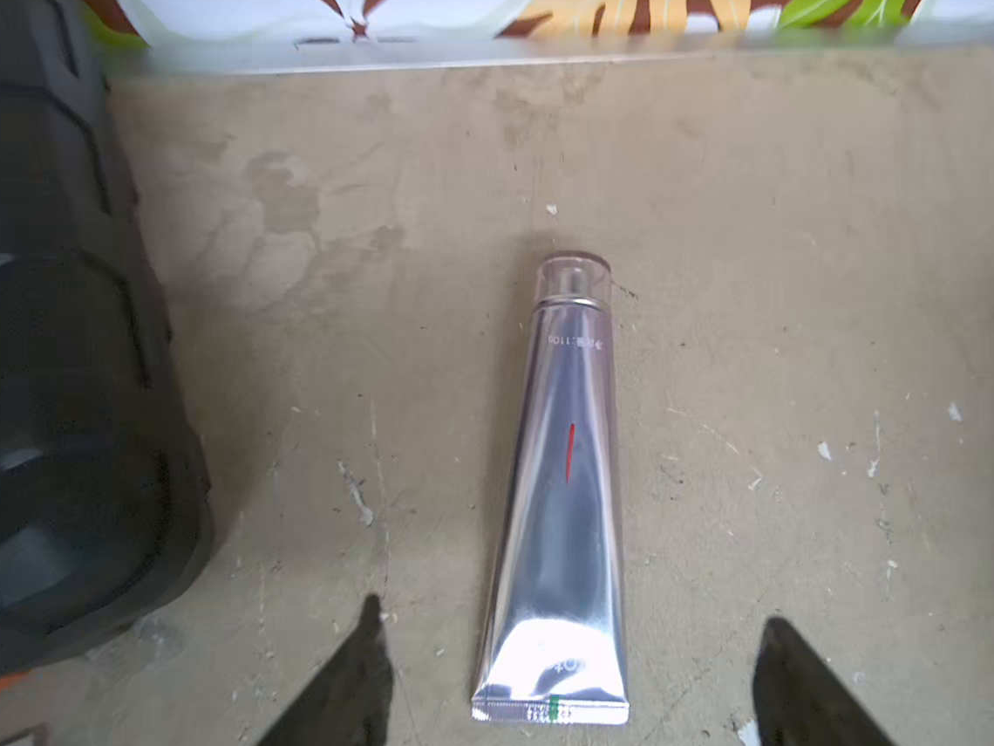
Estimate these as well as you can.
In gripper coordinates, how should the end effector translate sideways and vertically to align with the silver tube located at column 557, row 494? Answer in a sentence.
Move the gripper 9 millimeters to the left and 64 millimeters down.

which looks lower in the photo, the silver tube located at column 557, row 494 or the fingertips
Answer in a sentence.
The fingertips are lower in the photo.

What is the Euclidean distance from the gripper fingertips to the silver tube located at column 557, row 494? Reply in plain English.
Distance from the fingertips to the silver tube located at column 557, row 494: 123 millimeters.

